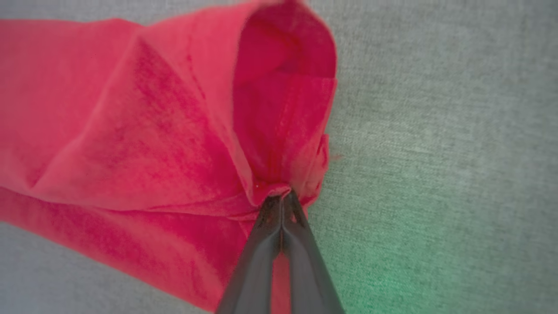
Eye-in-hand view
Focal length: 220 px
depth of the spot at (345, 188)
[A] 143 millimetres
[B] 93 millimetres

[B]

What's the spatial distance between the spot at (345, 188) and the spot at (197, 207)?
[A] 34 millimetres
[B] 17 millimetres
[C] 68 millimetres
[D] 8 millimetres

[C]

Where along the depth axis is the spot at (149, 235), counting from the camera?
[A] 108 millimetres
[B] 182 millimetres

[A]

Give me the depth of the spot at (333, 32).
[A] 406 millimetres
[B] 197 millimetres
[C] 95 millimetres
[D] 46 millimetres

[C]

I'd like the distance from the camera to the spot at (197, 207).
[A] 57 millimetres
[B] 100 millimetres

[B]

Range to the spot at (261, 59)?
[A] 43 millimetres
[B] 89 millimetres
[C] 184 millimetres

[B]

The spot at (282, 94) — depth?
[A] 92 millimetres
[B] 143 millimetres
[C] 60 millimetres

[A]

